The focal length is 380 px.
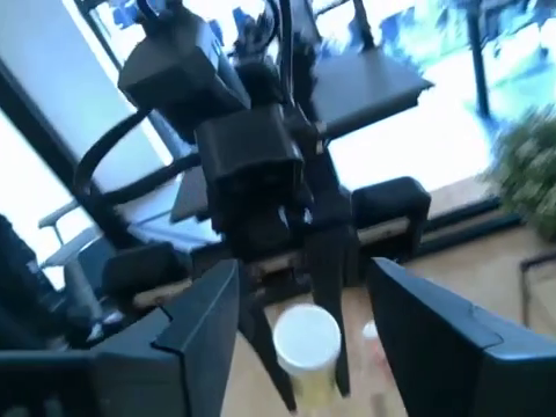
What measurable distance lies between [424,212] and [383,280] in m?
0.139

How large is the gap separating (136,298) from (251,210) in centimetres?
7.9

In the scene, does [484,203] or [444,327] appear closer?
[444,327]

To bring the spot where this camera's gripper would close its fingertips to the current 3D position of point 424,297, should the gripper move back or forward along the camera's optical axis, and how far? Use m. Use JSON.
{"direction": "back", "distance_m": 0.031}

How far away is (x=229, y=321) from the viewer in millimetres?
89

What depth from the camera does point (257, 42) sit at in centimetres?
21.8

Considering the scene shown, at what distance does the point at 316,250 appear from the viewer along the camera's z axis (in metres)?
0.197

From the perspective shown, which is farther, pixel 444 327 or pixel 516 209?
pixel 516 209

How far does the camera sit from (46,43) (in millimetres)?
2807

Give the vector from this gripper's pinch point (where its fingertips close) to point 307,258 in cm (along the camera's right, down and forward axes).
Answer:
(0.6, 0.8, 8.9)

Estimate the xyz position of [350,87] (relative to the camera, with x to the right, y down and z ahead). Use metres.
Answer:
(0.206, -0.345, 1.071)

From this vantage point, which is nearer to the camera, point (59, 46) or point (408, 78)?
point (408, 78)

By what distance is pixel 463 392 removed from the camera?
6.3 cm

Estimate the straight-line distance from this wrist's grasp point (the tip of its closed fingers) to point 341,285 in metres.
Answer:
0.090

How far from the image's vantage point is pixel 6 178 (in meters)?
2.417

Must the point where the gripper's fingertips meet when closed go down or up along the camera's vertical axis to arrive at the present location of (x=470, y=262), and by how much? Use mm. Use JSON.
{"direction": "down", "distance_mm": 71}

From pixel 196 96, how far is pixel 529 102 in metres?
2.802

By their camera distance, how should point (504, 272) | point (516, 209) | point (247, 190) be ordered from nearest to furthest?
1. point (247, 190)
2. point (516, 209)
3. point (504, 272)

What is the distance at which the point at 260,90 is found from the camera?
9.10 inches

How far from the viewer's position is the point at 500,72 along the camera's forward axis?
2.842m

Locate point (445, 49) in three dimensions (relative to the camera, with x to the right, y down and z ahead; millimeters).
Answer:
(1359, -1294, 3039)

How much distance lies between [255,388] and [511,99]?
267.5 cm

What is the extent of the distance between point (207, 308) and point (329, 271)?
129 millimetres

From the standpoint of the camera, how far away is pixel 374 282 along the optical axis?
101 mm

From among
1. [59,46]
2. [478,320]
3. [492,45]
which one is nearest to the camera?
[478,320]

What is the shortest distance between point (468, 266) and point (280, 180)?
53.7cm

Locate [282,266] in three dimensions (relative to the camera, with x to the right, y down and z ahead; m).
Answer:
(0.002, 0.032, 0.206)
